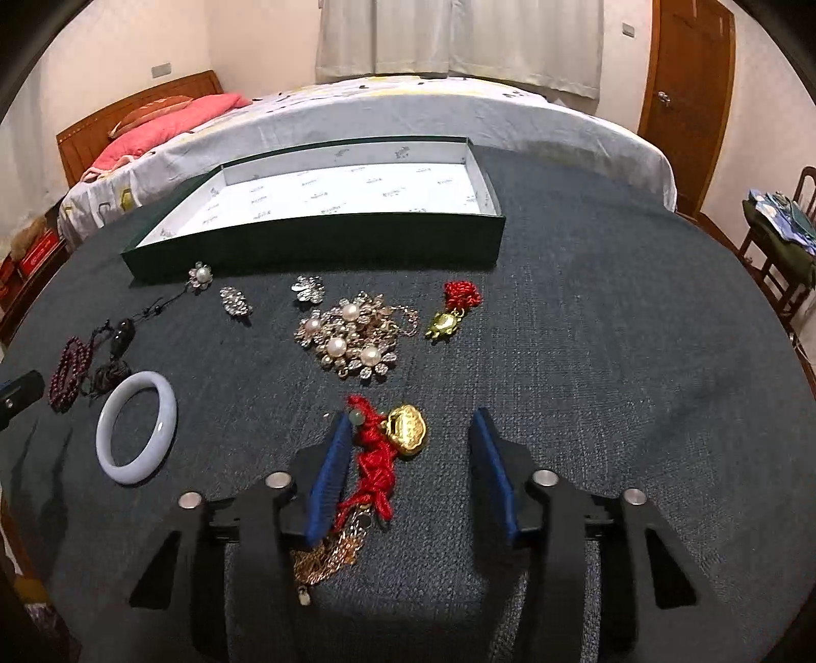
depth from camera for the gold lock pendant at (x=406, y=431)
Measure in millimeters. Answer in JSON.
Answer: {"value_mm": 119}
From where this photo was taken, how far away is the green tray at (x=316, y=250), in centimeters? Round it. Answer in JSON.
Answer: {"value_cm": 19}
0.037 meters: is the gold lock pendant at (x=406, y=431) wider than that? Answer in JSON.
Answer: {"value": false}
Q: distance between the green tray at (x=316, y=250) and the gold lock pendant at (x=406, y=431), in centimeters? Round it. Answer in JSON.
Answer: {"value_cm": 14}
